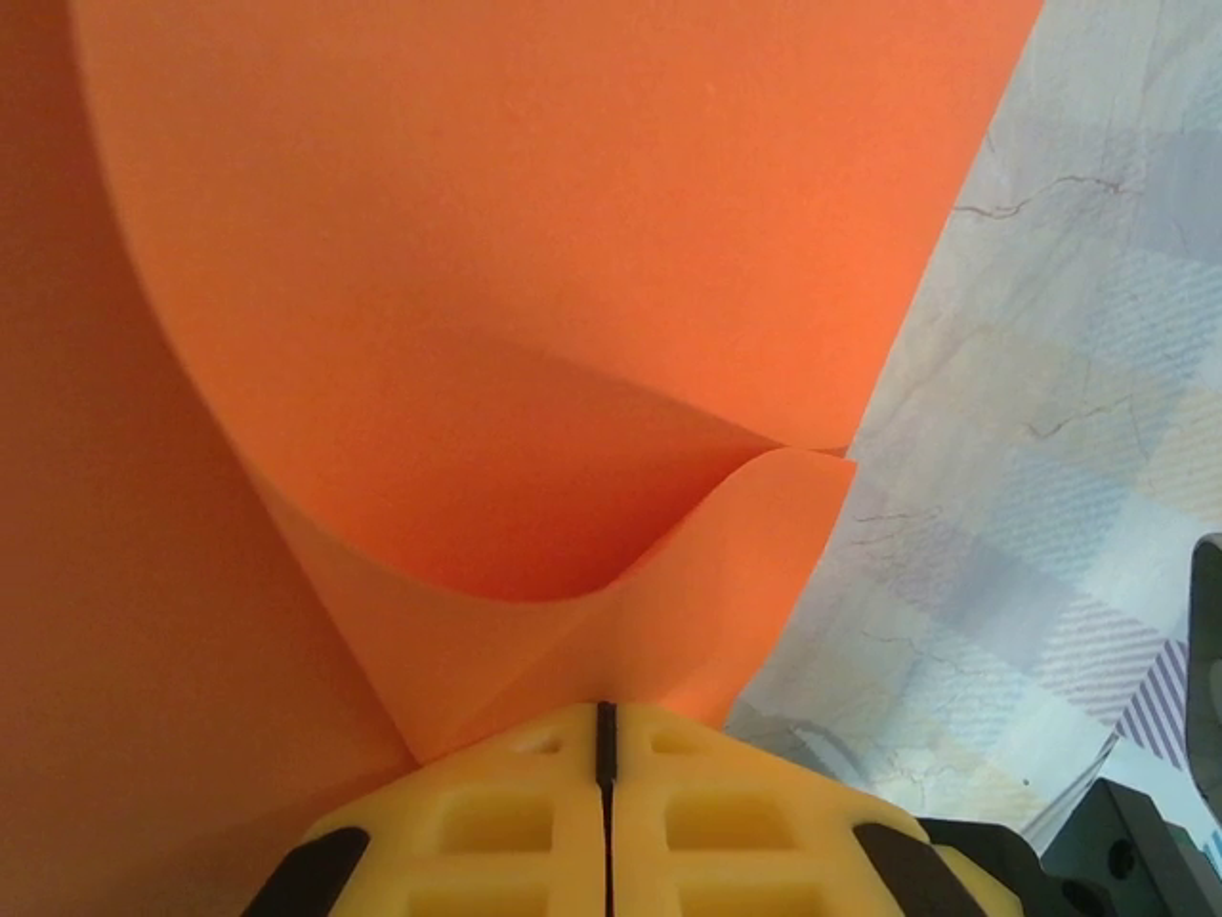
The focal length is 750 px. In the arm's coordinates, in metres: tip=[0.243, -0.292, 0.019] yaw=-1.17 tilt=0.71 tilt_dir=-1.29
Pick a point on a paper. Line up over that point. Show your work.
Paper: pixel (556, 287)
Where the gripper would land: (596, 735)
Error right in the picture ≈ -0.004 m
Error up in the picture ≈ 0.058 m
Picture right, in the arm's axes = (cos(yaw), sin(yaw)) = (cos(-1.17), sin(-1.17)) = (0.390, -0.921)
Picture up, in the arm's axes = (-sin(yaw), cos(yaw)) = (0.921, 0.390)
Move = error right × picture right + error up × picture up = -0.004 × (0.390, -0.921) + 0.058 × (0.921, 0.390) = (0.052, 0.026) m
New position = tip + move = (0.243, -0.292) + (0.052, 0.026) = (0.295, -0.266) m
Distance to move = √(0.052² + 0.026²) = 0.058 m
Already lined up (within 0.02 m)? 0.058 ≥ 0.02, so no
